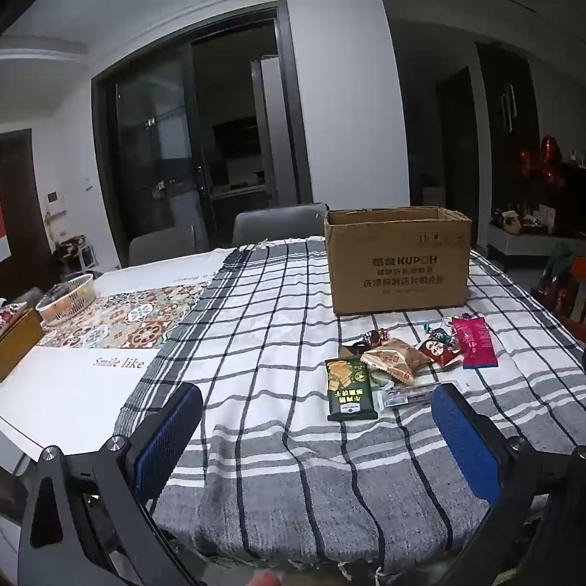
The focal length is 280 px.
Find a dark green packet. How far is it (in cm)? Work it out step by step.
Location: (348, 381)
Edges: (328, 389), (370, 387)
Span in the image = √((370 − 328)² + (389 − 387)²) = 42 px
Actual span ≈ 4.6 cm
Depth = focal length × actual span / span in the image = 280 × 4.6 / 42 = 30.7 cm
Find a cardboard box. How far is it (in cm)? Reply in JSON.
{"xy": [396, 259], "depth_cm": 40.2}
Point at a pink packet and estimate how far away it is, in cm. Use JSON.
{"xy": [473, 336], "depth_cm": 31.9}
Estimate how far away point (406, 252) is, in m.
0.395
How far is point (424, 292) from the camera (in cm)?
42.7
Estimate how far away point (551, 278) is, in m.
0.506
